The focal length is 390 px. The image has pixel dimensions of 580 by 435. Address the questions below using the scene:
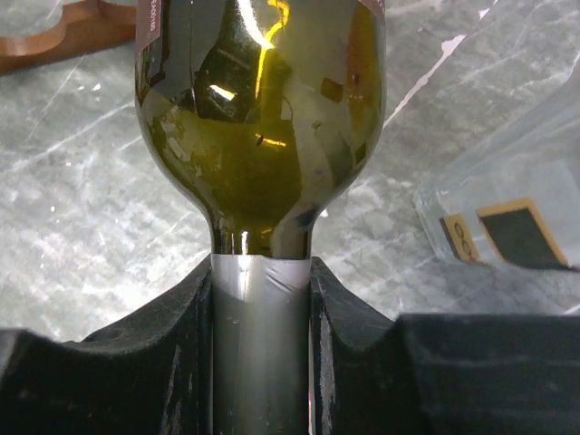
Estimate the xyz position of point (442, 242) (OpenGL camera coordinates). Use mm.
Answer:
(100, -16, -259)

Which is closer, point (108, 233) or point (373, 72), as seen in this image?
point (373, 72)

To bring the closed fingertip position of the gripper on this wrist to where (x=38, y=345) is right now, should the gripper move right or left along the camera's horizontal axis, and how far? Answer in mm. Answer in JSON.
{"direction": "left", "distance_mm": 17}

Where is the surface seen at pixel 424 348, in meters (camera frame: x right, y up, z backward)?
(0.013, -0.012, -0.037)

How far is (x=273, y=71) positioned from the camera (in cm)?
9.1

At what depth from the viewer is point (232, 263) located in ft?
0.353

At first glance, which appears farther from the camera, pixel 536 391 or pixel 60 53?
pixel 60 53

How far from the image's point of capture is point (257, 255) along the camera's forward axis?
107mm

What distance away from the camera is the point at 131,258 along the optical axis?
0.967 ft

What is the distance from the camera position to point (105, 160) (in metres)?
0.304

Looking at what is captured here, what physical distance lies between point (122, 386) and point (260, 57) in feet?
0.239

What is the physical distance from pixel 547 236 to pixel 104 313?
28.3 centimetres

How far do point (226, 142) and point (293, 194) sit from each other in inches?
0.85

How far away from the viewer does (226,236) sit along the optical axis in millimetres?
109

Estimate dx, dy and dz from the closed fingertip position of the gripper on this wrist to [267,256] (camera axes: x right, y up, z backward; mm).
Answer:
(2, 8, 42)

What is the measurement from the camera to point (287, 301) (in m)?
0.107

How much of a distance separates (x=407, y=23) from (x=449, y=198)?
16.3 cm

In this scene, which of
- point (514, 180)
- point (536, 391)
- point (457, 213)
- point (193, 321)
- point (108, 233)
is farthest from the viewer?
point (108, 233)

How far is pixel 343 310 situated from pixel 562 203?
0.098m

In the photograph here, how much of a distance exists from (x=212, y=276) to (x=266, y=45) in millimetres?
65

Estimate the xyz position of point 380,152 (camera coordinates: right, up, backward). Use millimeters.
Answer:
(68, 49, -297)

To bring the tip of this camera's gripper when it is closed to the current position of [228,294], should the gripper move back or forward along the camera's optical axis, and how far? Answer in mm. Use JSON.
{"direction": "back", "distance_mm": 43}

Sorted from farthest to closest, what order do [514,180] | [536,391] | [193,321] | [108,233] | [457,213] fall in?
[108,233] → [457,213] → [514,180] → [193,321] → [536,391]

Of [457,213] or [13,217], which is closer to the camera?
[457,213]

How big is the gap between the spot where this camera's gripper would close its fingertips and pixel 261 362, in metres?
0.050

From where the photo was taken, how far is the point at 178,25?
95 millimetres

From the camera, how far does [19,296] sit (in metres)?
0.295
